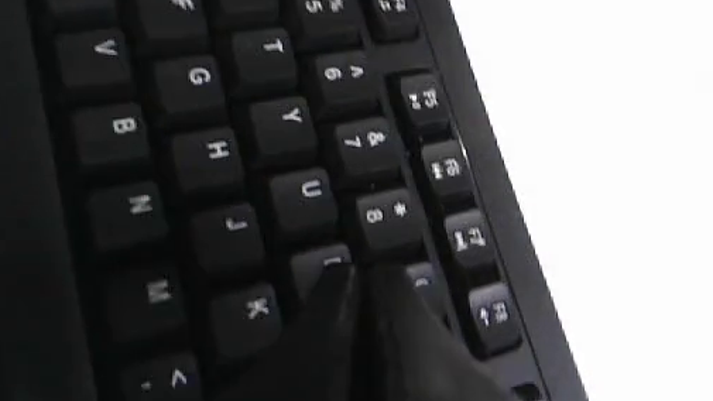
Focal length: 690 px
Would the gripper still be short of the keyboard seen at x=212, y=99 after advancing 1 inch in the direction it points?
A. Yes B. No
A.
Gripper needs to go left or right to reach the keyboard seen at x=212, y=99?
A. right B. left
B.
